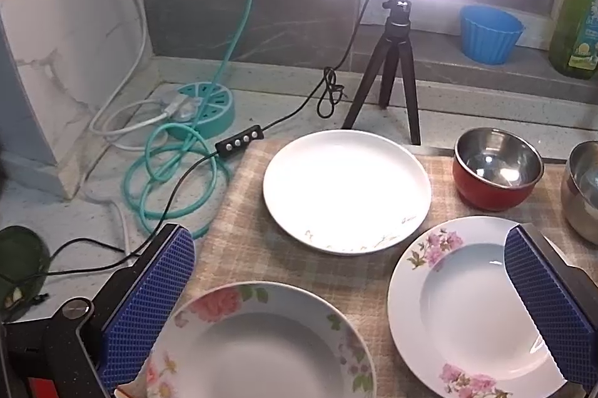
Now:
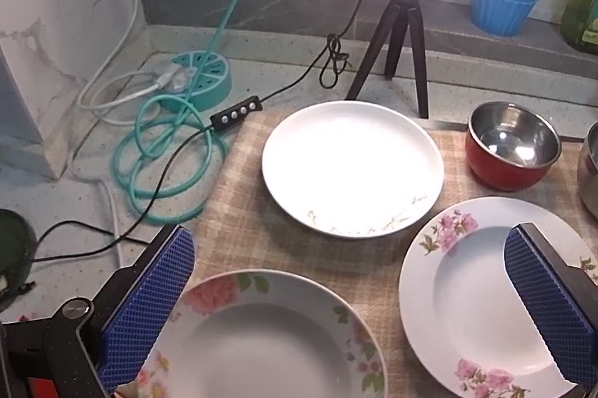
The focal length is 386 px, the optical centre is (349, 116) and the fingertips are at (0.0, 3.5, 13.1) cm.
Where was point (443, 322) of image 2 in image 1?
[430, 330]
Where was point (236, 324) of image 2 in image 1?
[239, 331]
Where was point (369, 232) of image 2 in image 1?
[362, 249]
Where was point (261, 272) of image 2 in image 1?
[261, 284]
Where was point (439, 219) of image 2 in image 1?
[426, 237]
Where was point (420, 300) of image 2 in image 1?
[408, 311]
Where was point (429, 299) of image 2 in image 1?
[417, 310]
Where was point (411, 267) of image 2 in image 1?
[399, 281]
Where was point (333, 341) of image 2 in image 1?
[326, 346]
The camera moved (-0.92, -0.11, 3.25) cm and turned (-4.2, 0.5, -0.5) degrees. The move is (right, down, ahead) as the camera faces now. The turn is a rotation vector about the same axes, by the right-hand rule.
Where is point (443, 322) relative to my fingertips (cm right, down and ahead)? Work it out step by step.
Match in image 1: (430, 330)
Lens distortion: too large to triangulate
Depth by eye ≈ 25.8 cm
Right of the camera ≈ 7.1 cm
Down from the camera ≈ 15.8 cm
From the fingertips = (right, down, depth) − fingertips = (7.1, 15.8, 25.8) − (0.0, 3.5, 13.1) = (7.1, 12.3, 12.7) cm
Between the fingers? no
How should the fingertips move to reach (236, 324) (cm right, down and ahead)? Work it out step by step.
Match in image 1: (239, 331)
Lens distortion: too large to triangulate
Depth by eye ≈ 24.9 cm
Right of the camera ≈ -8.4 cm
Down from the camera ≈ 15.6 cm
From the fingertips = (right, down, depth) − fingertips = (-8.4, 15.6, 24.9) − (0.0, 3.5, 13.1) = (-8.4, 12.1, 11.8) cm
Between the fingers? no
